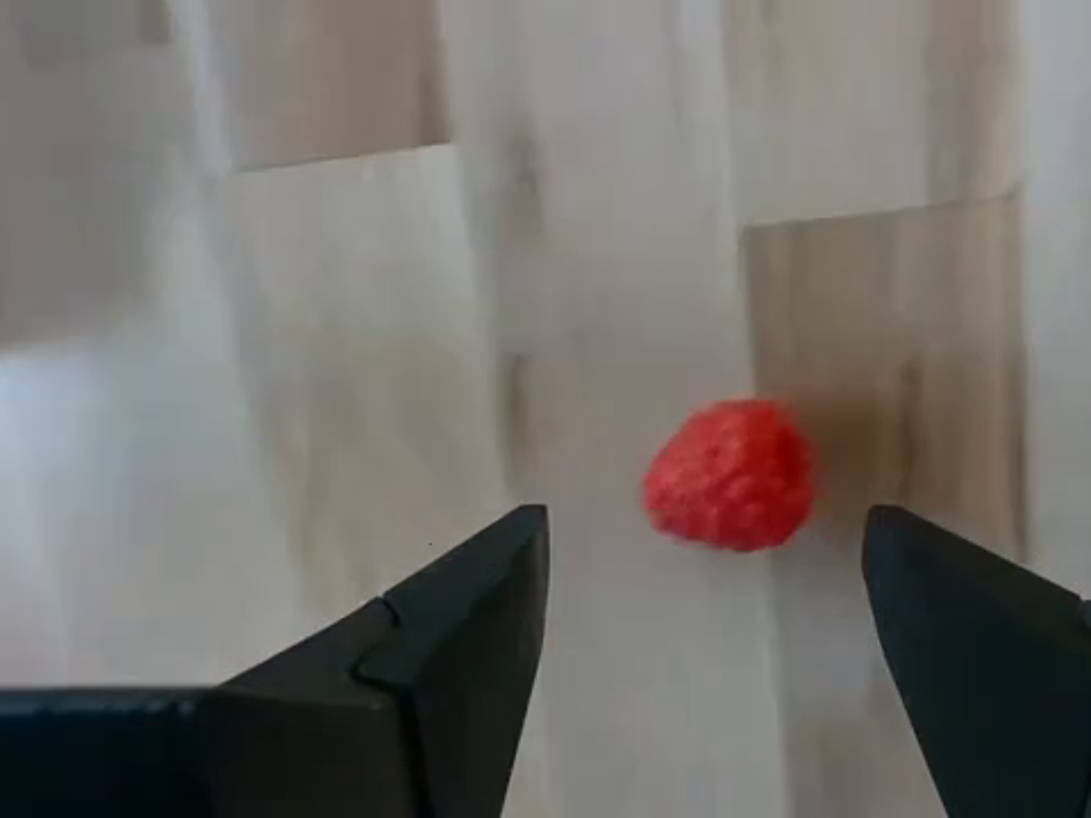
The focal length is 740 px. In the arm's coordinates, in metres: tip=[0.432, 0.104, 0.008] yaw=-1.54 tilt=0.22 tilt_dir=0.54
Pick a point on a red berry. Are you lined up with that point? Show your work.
Red berry: at (728, 476)
Going straight down, the gripper lands at: (723, 543)
Offset right in the image ≈ 0.000 m
Offset up in the image ≈ 0.011 m
Image right, in the arm's axes = (cos(yaw), sin(yaw)) = (cos(-1.54), sin(-1.54)) = (0.031, -1.000)
Image up, in the arm's axes = (-sin(yaw), cos(yaw)) = (1.000, 0.031)
Move = offset right × image right + offset up × image up = 0.000 × (0.031, -1.000) + 0.011 × (1.000, 0.031) = (0.011, 0.000) m
Goal = tip + move = (0.432, 0.104) + (0.011, 0.000) = (0.443, 0.104) m
Length of the move = √(0.011² + 0.000²) = 0.011 m
Lined up (within 0.02 m)? 0.011 < 0.02, so yes
